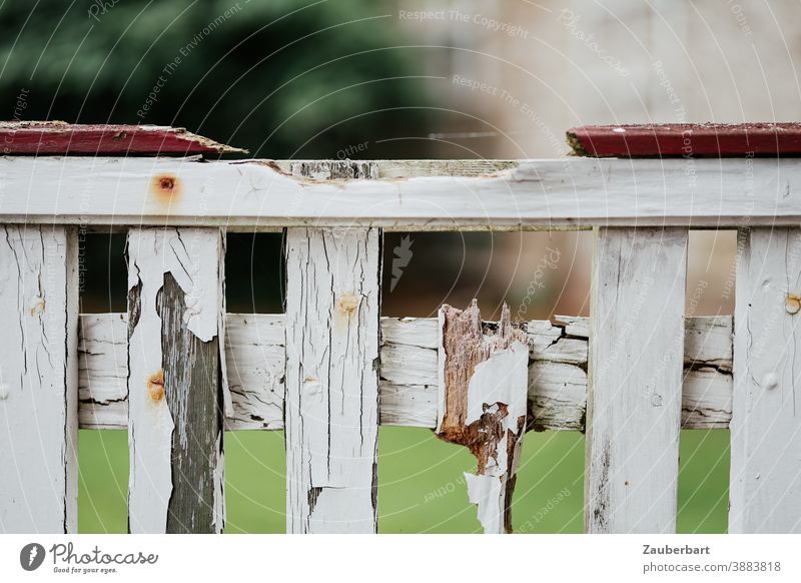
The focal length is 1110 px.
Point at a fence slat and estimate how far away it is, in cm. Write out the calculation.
Pixel: (636, 381)
Endpoints: (630, 531), (642, 230)
Size in pixels = √((642 - 630)² + (531 - 230)²) = 301 px
Actual size ≈ 27.0 cm
Depth = focal length · actual size / size in pixels = 1110 · 27.0 / 301 = 99.6 cm
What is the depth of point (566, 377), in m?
1.019
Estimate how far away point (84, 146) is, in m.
0.979
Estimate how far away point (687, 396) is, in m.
1.017
